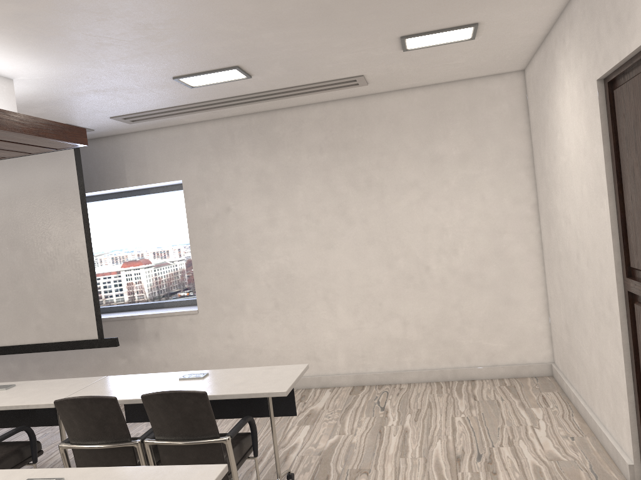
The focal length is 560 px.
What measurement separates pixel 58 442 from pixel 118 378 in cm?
171

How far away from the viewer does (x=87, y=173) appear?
6.21 m

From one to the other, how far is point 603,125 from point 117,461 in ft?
10.9

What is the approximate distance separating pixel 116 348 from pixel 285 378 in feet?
11.6

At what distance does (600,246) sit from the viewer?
3.40 m

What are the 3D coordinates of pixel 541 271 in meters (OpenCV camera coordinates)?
(2.11, 0.30, 5.31)

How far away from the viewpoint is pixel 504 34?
4.06 meters

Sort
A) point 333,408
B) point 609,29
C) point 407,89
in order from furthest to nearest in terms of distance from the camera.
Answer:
point 407,89 > point 333,408 > point 609,29

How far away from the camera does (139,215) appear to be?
6.58 meters

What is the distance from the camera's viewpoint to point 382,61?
440 cm

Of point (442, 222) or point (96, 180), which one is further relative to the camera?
point (96, 180)

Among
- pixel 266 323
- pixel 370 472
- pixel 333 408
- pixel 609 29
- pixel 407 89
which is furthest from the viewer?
pixel 266 323

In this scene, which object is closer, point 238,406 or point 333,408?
point 238,406

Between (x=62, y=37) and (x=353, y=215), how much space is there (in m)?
3.20

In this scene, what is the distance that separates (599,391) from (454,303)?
1836mm

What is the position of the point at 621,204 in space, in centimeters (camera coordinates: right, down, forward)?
(168, -20, 309)

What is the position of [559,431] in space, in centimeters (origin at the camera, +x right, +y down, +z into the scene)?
(175, 140, 405)

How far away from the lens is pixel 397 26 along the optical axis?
361 centimetres

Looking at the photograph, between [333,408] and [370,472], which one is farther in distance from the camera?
[333,408]

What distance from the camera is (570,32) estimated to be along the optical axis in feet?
11.7

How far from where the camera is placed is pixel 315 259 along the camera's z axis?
575cm

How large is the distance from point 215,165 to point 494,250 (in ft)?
9.80

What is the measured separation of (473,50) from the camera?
4392mm
